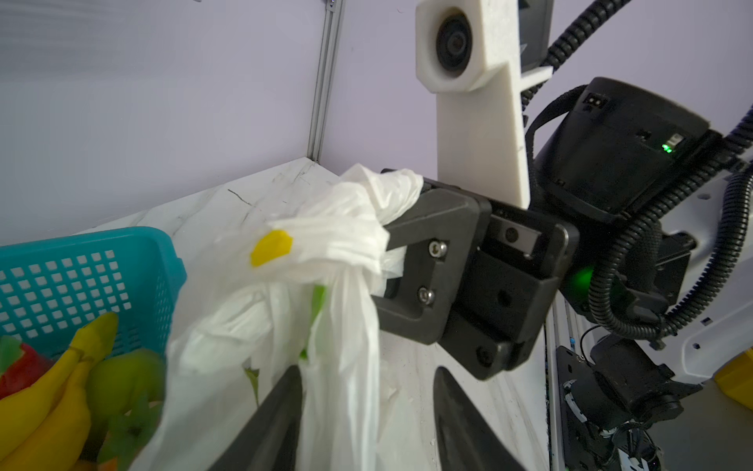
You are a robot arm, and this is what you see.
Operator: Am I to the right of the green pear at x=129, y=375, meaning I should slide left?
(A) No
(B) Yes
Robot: B
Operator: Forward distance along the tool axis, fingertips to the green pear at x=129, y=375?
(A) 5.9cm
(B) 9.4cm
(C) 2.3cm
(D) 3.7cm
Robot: B
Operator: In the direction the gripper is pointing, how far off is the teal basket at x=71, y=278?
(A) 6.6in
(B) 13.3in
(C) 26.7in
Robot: A
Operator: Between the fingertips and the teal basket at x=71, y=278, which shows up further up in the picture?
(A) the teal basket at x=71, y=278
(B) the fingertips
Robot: A
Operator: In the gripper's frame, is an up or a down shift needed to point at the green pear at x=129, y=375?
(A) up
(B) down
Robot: B
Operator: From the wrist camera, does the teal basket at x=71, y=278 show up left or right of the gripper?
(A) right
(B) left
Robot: B
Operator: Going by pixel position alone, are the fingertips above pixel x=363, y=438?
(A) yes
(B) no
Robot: A
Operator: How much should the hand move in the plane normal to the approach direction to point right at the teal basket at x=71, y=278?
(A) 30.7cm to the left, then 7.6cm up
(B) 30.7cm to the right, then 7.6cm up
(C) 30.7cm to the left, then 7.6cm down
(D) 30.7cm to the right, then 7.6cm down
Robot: C
